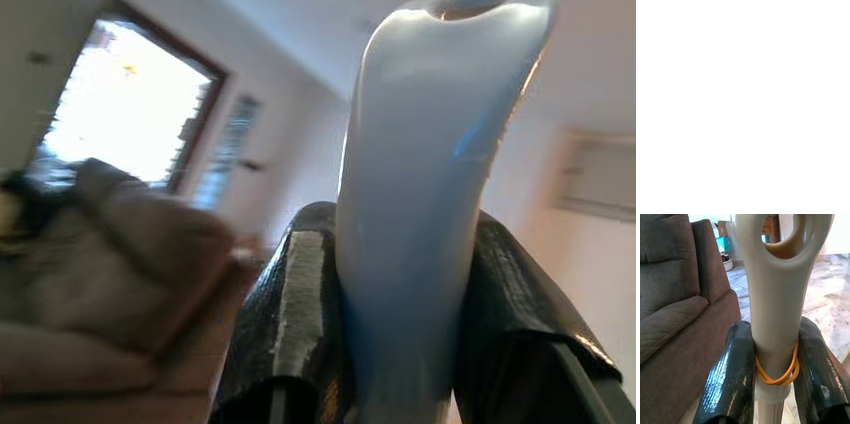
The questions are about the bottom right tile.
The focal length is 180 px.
Camera-to-spot at pixel (710,334) range in mm?
around 922 millimeters

Find the distance between the spot at pixel (651,317) and the camera. Use mm.
around 805 millimeters

What's the depth of the spot at pixel (677,305) in this frame in mm?
around 839 millimeters

The spot at pixel (660,293) is how far from the camera in mm?
around 869 millimeters

How far away does the spot at pixel (698,306) sit from the point where this was shot in mm?
around 866 millimeters

How far is the spot at pixel (660,293) located from the spot at pixel (678,293) in mm?
around 85 millimeters

How far into the scene is the spot at pixel (668,299), counting from the camera in mm?
around 870 millimeters

